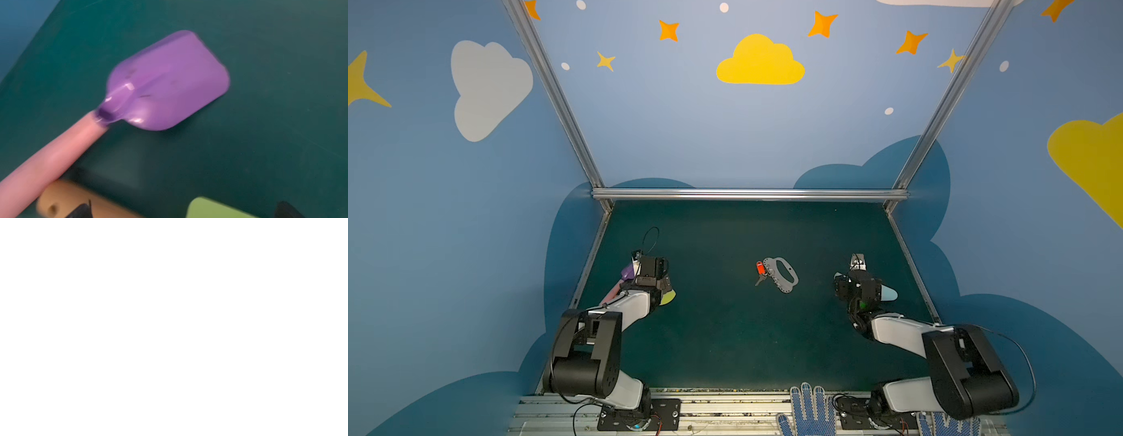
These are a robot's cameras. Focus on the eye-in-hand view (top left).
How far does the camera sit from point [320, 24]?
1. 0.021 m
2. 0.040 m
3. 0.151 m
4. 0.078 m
3
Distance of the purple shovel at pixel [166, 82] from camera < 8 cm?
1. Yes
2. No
2
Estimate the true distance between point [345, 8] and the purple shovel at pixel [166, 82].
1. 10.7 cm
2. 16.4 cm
2
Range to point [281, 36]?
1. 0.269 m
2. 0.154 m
2
